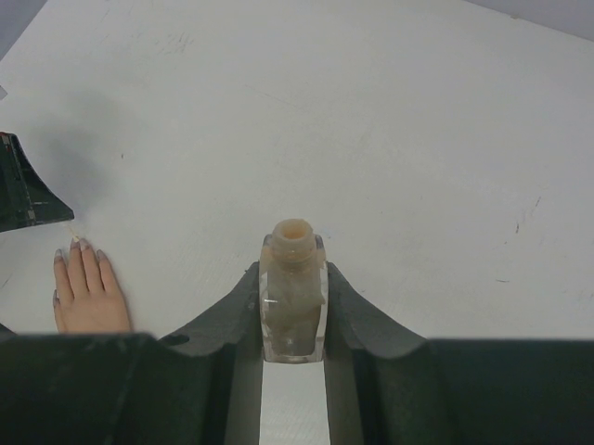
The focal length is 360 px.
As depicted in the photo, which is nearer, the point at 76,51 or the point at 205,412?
the point at 205,412

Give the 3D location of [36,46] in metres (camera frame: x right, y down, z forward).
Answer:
(-0.424, -0.293, 0.582)

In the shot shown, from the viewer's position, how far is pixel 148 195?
493mm

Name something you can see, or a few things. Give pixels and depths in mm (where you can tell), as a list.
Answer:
- small clear bottle (292,297)
- nails (75,245): 474 mm

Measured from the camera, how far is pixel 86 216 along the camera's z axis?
49.6 cm

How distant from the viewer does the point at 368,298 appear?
0.428 metres

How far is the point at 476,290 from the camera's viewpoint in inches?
16.40

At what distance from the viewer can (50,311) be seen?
467 mm

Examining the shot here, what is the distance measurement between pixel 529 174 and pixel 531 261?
0.109 m

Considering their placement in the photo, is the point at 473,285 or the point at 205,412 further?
the point at 473,285

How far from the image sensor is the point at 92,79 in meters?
0.554

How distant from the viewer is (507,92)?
0.473 metres

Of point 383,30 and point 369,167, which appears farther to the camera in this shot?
point 383,30

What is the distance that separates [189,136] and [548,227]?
1.560 ft

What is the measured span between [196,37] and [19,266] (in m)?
0.416

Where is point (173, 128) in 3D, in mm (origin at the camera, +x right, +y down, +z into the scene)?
(-179, -141, 515)

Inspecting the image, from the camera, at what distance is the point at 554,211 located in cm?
42.9

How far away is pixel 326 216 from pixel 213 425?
401mm
